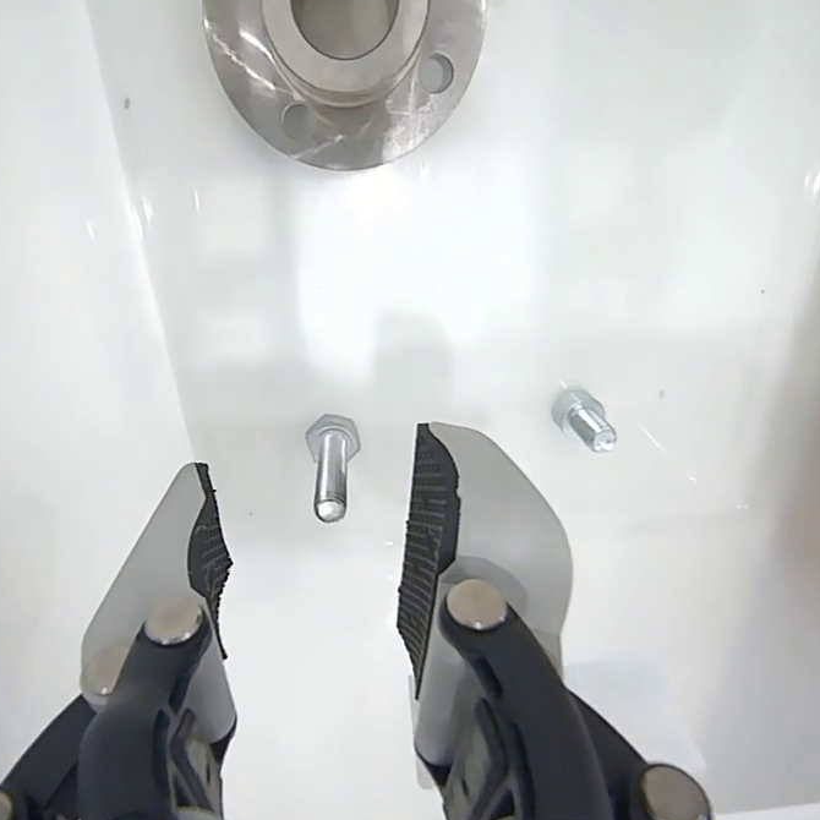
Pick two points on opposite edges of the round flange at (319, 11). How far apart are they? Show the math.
Real size ≈ 5.5 cm
Edge pixels: (203, 11), (485, 11)
Size in the image = 485 − 203 = 282 px
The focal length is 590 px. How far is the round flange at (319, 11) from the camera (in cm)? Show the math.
Depth = focal length × real size / size in the image = 590 × 5.5 / 282 = 11.5 cm
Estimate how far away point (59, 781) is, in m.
0.073
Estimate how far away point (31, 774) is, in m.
0.073
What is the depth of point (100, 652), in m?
0.083
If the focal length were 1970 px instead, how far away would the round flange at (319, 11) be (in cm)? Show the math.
Depth = focal length × real size / size in the image = 1970 × 5.5 / 282 = 38.4 cm
